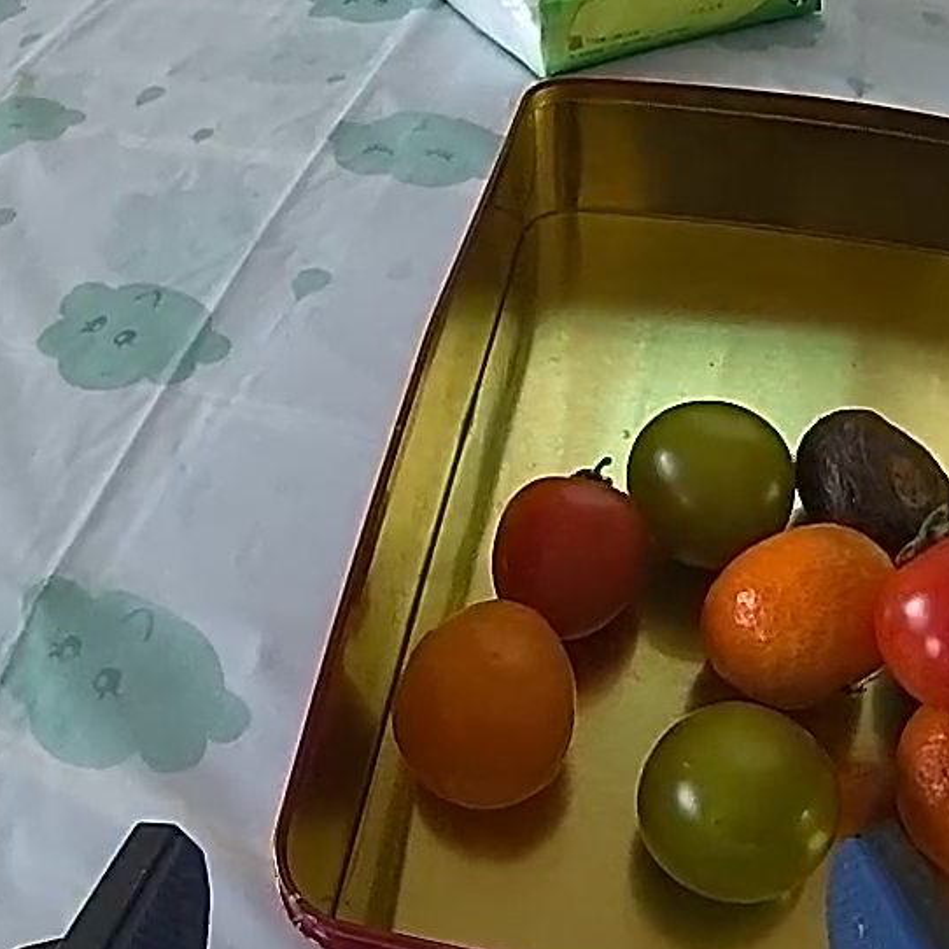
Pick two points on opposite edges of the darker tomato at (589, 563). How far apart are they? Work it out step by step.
Actual size ≈ 3.2 cm
Edge pixels: (505, 510), (638, 594)
Size in the image = √((638 − 505)² + (594 − 510)²) = 157 px
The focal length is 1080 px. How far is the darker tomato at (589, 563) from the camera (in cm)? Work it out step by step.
Depth = focal length × actual size ÷ size in the image = 1080 × 3.2 ÷ 157 = 22.0 cm
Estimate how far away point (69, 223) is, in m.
0.34
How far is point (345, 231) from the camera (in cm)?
32.3
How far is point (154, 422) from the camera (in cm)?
28.0
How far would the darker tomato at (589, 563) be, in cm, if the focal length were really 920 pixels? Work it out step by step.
Depth = focal length × actual size ÷ size in the image = 920 × 3.2 ÷ 157 = 18.8 cm
